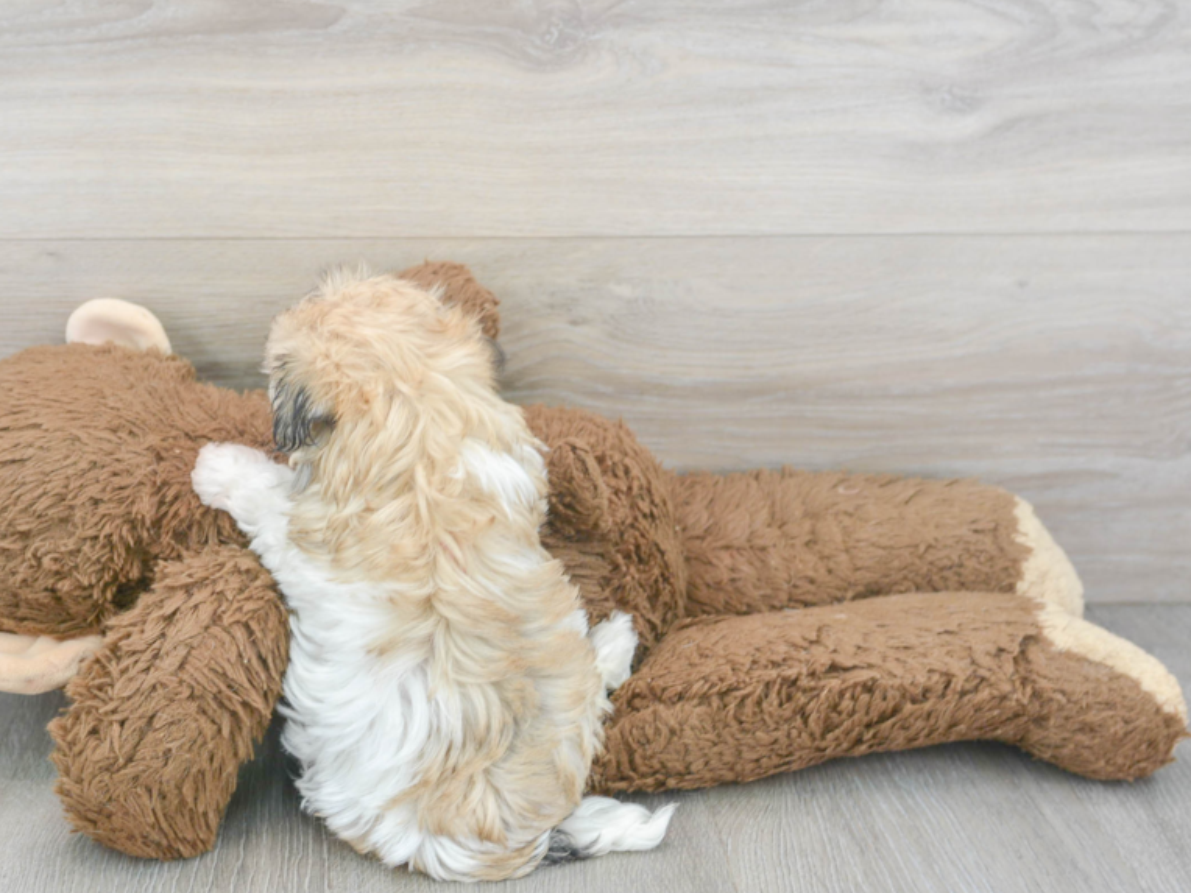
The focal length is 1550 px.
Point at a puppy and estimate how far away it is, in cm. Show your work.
Position in the image: (423, 594)
Edges: (325, 281), (512, 875)
Apparent size = sqrt((512 - 325)^2 + (875 - 281)^2) = 623 px
Physical size: about 26.6 cm
Depth = focal length * physical size / apparent size = 1550 * 26.6 / 623 = 66.2 cm
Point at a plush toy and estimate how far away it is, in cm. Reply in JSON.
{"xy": [682, 554], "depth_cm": 76.5}
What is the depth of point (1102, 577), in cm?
88.5
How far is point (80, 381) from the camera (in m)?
0.729
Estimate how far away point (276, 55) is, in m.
0.745
